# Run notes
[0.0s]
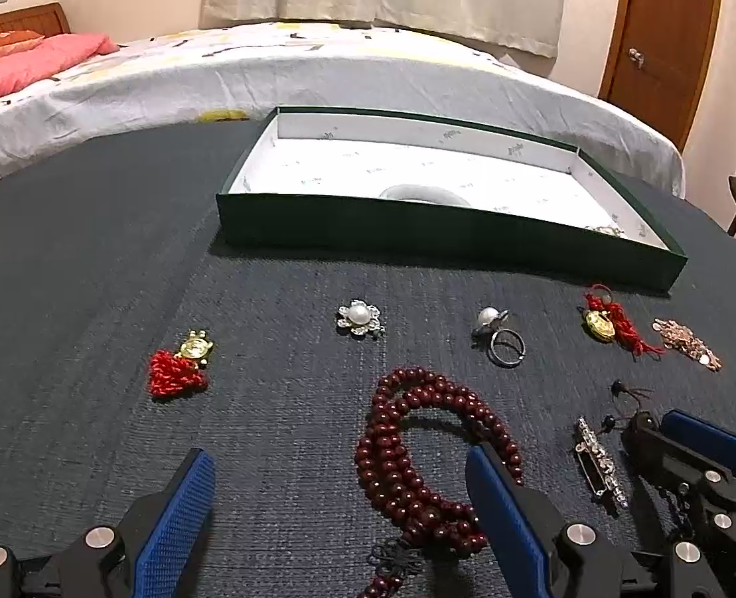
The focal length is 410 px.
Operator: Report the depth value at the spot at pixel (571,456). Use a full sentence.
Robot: Along the camera's viewing axis, the spot at pixel (571,456) is 14.6cm out.
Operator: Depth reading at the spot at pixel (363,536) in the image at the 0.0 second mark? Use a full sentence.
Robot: The spot at pixel (363,536) in the image at the 0.0 second mark appears at a camera distance of 11.7cm.
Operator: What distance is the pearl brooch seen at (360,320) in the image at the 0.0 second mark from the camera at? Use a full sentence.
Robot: The pearl brooch seen at (360,320) in the image at the 0.0 second mark is at a depth of 18.8cm.
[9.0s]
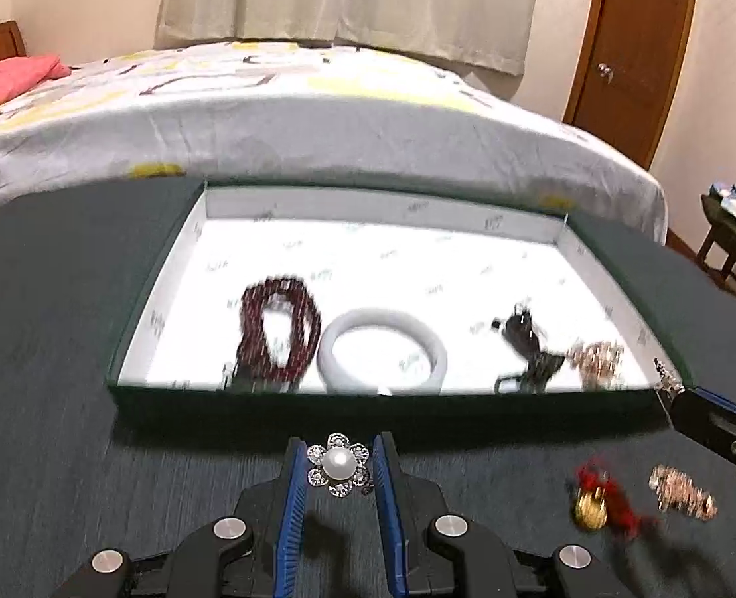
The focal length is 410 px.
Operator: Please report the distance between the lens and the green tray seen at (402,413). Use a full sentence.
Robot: From the viewpoint of this photo, the green tray seen at (402,413) is 16.5cm away.
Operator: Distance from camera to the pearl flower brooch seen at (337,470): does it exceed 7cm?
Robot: yes
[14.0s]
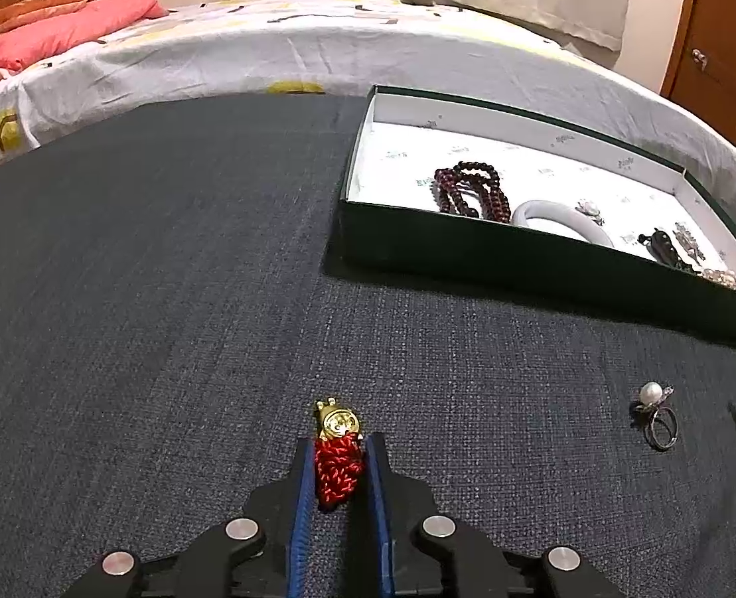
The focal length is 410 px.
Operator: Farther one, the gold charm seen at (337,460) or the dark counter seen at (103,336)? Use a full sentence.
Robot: Between the gold charm seen at (337,460) and the dark counter seen at (103,336), the object deeper in the scene is the dark counter.
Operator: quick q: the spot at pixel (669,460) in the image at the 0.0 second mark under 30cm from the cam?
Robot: yes
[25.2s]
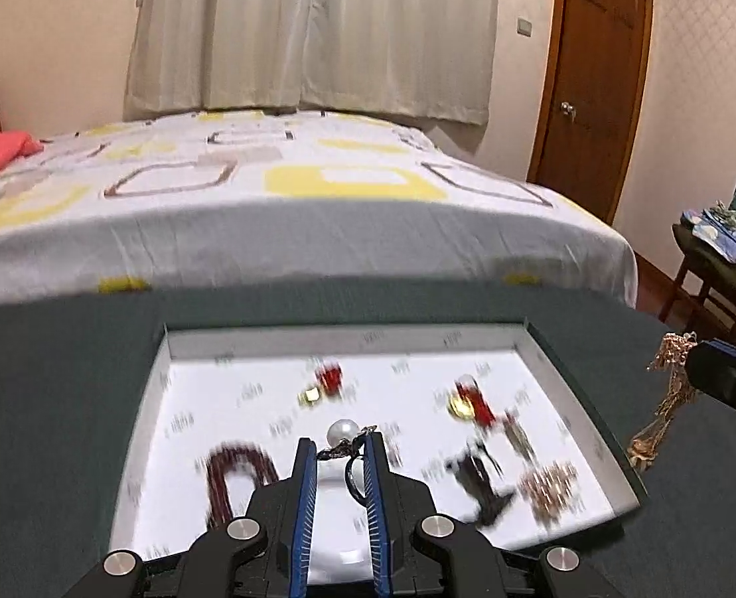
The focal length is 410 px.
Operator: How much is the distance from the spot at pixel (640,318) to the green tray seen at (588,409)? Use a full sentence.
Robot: distance from the spot at pixel (640,318) to the green tray seen at (588,409) is roughly 34.1cm
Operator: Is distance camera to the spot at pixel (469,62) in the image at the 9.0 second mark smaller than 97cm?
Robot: no
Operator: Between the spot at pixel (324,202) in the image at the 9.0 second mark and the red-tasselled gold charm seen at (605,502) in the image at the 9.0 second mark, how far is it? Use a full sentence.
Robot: The spot at pixel (324,202) in the image at the 9.0 second mark lies at a distance from the red-tasselled gold charm seen at (605,502) in the image at the 9.0 second mark of about 28.6cm.
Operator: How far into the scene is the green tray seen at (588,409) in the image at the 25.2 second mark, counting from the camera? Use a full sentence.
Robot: From the look of it, the green tray seen at (588,409) in the image at the 25.2 second mark is 27.6cm from the camera.
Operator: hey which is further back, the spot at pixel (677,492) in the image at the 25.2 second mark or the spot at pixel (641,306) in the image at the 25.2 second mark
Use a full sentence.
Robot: Comparing the spot at pixel (677,492) in the image at the 25.2 second mark with the spot at pixel (641,306) in the image at the 25.2 second mark, the object at greater depth is the spot at pixel (641,306) in the image at the 25.2 second mark.
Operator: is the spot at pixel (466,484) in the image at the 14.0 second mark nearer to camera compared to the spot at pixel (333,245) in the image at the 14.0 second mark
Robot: yes
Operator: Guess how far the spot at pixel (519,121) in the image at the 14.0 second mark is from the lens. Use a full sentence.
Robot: From the look of it, the spot at pixel (519,121) in the image at the 14.0 second mark is 32.2cm from the camera.
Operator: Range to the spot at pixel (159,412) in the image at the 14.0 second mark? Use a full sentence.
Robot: The spot at pixel (159,412) in the image at the 14.0 second mark has a depth from the camera of 13.0cm.
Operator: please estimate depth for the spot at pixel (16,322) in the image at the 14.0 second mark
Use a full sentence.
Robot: The range from the camera to the spot at pixel (16,322) in the image at the 14.0 second mark is 15.3cm.
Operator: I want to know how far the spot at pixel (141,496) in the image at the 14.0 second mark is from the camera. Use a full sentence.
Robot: Relative to the camera, the spot at pixel (141,496) in the image at the 14.0 second mark sits at a depth of 10.6cm.
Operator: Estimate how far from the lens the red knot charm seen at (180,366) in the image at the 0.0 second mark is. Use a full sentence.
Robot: From the lens, the red knot charm seen at (180,366) in the image at the 0.0 second mark is about 15.0cm away.
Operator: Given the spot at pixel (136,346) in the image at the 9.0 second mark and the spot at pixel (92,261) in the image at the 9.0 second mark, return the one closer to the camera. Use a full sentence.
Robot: Comparing how far the spot at pixel (136,346) in the image at the 9.0 second mark and the spot at pixel (92,261) in the image at the 9.0 second mark are from the camera, the nearer is the spot at pixel (136,346) in the image at the 9.0 second mark.
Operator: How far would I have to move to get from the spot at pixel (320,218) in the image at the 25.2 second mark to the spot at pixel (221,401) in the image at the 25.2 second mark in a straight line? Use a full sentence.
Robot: Between the spot at pixel (320,218) in the image at the 25.2 second mark and the spot at pixel (221,401) in the image at the 25.2 second mark, the distance is 28.8cm.
